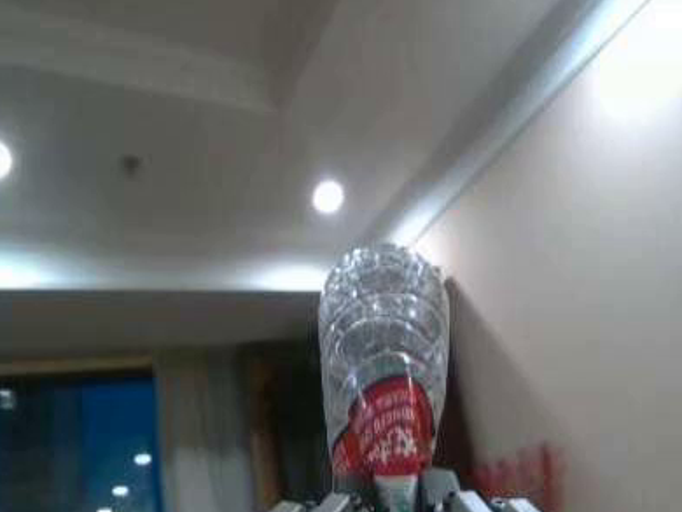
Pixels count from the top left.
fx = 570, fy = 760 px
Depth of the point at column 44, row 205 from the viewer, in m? 2.70 m
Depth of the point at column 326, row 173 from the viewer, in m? 3.08 m
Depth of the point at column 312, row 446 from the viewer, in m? 3.54 m
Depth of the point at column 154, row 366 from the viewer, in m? 4.04 m
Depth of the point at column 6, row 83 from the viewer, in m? 2.10 m
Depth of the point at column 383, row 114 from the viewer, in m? 2.81 m
